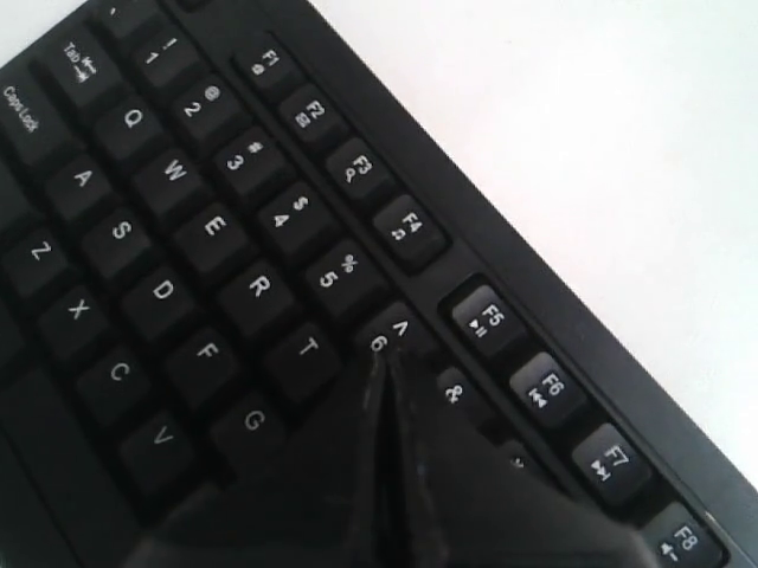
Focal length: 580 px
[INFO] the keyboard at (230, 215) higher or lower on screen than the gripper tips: higher
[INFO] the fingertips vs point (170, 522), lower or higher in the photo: higher
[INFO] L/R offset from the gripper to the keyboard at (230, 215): 4 centimetres to the left
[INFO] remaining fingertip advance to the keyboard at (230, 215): 4 centimetres
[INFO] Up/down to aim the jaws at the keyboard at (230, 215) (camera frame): up
